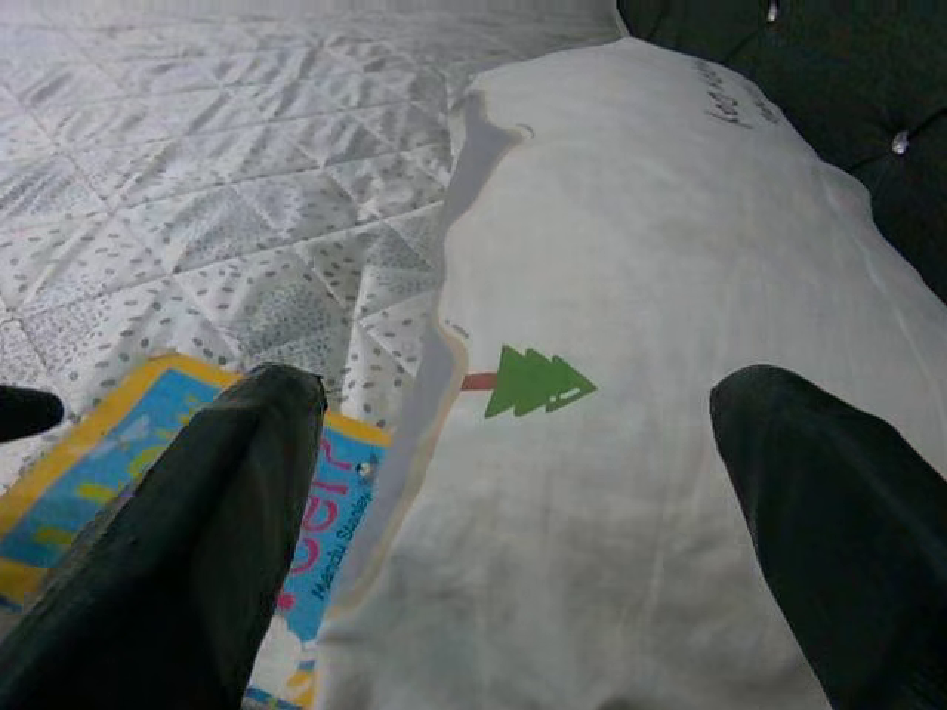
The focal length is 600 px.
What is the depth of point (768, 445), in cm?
8.7
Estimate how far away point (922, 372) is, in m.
0.272
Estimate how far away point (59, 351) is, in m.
0.391
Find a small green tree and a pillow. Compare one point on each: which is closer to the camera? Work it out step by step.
Small green tree: pixel (527, 383), depth ≈ 26.6 cm
Pillow: pixel (653, 240), depth ≈ 30.8 cm
Depths: 26.6 < 30.8
Closer: small green tree
